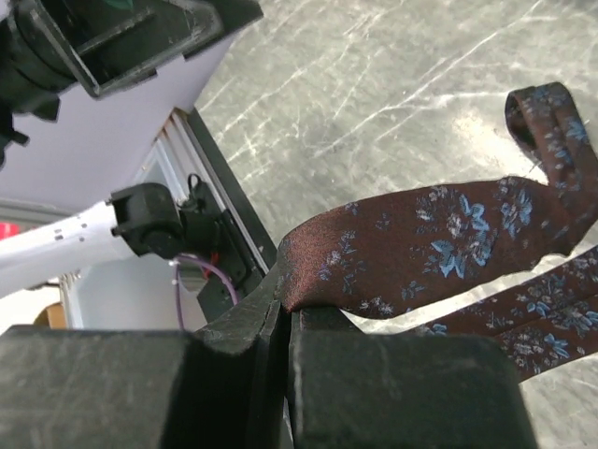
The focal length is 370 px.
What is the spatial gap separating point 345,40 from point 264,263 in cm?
30.7

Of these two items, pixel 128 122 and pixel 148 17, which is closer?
pixel 148 17

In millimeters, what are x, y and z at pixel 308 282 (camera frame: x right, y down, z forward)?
(1, 16, 101)

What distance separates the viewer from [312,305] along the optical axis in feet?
0.316

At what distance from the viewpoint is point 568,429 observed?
26.8 centimetres

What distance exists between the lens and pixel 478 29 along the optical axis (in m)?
0.359

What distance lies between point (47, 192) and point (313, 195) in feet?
1.871

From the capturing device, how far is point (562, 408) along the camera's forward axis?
0.273 metres

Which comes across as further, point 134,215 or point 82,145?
point 82,145

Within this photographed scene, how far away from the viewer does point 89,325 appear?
2.625ft

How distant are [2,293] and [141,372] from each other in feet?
1.694

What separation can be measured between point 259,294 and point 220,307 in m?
0.450

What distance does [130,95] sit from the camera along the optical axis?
2.126ft

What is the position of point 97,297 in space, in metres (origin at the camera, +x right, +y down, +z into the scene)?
(-0.456, 0.164, 0.796)

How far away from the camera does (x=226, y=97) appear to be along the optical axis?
0.614 metres

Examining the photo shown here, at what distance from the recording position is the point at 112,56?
0.213 meters

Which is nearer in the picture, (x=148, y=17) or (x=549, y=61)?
(x=148, y=17)

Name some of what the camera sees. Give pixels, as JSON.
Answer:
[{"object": "tie", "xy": [420, 242]}]
